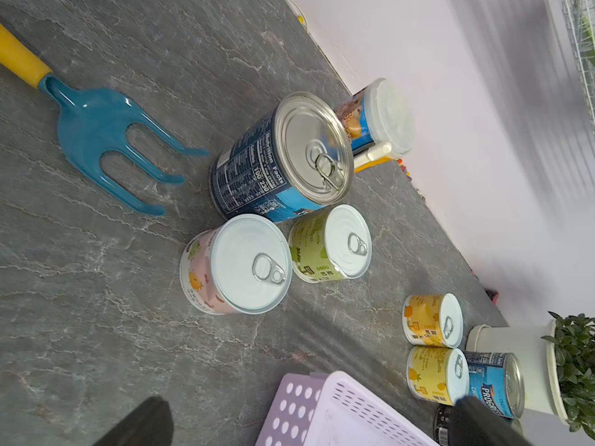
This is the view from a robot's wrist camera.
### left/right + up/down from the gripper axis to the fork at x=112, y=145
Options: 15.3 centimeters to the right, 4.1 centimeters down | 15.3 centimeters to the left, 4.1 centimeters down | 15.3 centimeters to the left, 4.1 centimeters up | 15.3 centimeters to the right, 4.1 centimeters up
15.3 centimeters to the left, 4.1 centimeters up

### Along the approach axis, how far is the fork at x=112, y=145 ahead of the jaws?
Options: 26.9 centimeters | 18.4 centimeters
18.4 centimeters

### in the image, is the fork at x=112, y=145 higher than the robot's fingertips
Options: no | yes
yes

